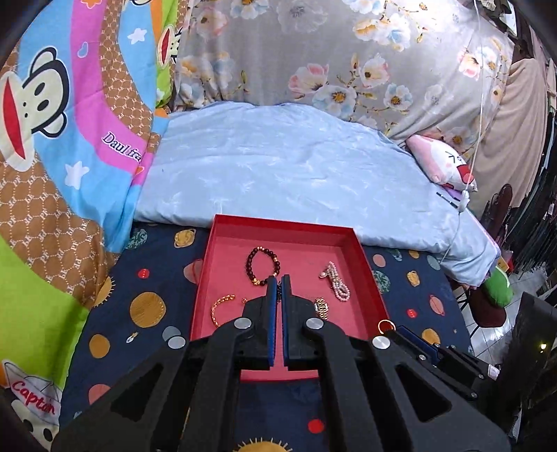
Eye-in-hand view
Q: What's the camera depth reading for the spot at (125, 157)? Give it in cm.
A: 35.2
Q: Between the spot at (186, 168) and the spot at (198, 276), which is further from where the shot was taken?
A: spot at (186, 168)
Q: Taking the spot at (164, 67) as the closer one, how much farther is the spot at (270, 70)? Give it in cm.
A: 23.8
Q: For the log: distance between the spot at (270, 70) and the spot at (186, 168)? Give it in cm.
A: 72.1
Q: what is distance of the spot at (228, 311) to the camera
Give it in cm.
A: 26.1
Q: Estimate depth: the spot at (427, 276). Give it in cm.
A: 38.0
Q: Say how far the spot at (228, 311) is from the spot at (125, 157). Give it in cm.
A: 37.6
